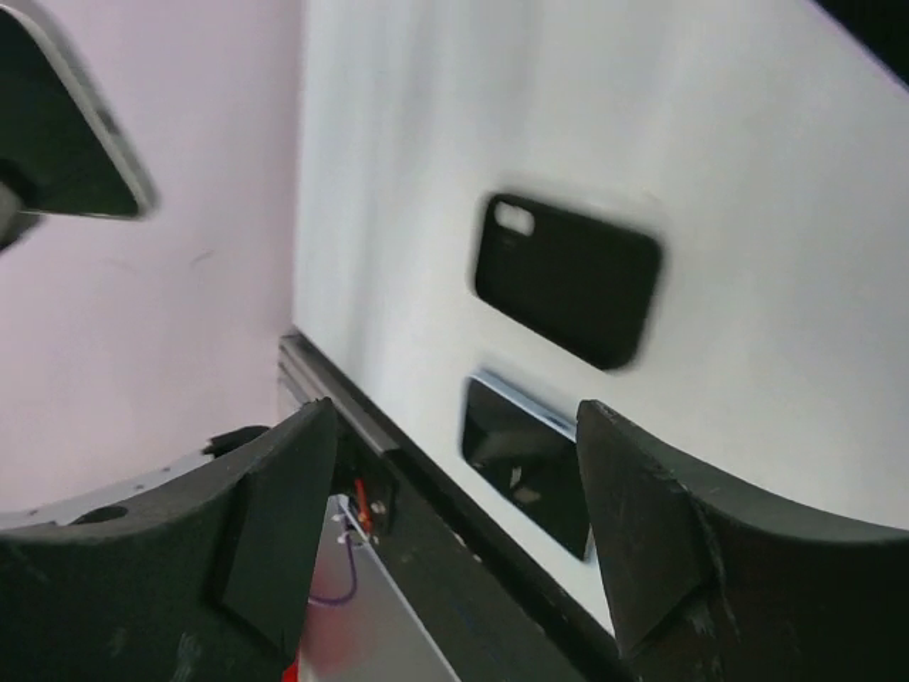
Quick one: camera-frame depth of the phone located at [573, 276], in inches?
12.6 inches
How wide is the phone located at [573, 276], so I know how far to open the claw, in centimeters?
7.6 centimeters
